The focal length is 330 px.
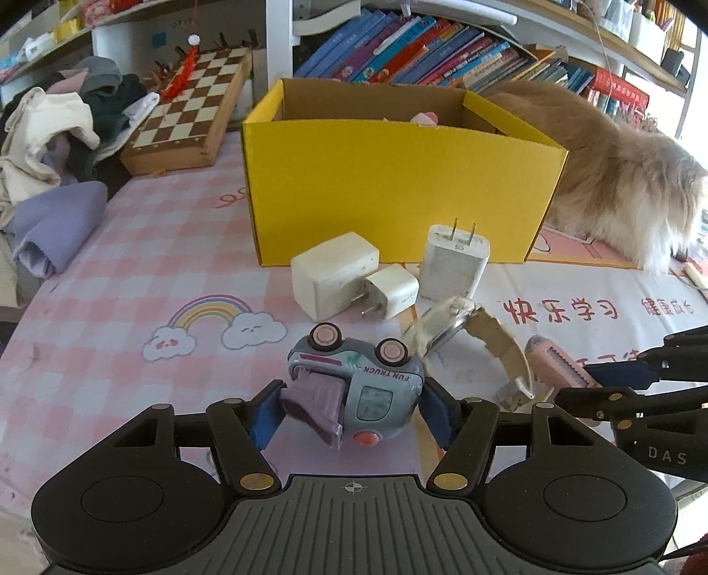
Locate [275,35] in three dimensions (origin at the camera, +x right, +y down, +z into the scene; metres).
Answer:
(-0.126, -0.429, 0.384)

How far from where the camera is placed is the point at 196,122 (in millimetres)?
367

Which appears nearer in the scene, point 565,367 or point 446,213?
point 565,367

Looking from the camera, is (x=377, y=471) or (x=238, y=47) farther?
(x=238, y=47)

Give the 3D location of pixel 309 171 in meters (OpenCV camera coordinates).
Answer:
(-0.030, -0.086, 0.200)

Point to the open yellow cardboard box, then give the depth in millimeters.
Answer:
(398, 186), 215 millimeters

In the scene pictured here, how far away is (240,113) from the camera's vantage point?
536mm

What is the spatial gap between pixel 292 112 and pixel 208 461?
1.213 feet

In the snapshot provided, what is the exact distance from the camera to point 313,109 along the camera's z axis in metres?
0.343

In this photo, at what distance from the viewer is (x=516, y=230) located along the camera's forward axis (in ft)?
0.824

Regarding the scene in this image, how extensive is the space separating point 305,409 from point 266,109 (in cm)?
23.2

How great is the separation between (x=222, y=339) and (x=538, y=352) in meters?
0.207

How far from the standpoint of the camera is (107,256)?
0.262 metres

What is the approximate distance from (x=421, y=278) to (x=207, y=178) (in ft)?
1.004

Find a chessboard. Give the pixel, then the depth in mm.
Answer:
(190, 120), 369 mm

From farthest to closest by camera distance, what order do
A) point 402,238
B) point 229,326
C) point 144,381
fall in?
point 402,238 > point 229,326 > point 144,381

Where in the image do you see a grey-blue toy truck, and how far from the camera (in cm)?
(372, 389), 12.3 cm

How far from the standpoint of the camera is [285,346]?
209 millimetres

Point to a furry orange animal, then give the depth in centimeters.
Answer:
(620, 168), 28.5 centimeters

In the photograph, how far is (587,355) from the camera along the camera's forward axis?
0.697 ft

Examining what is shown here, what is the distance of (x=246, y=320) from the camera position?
0.221 metres
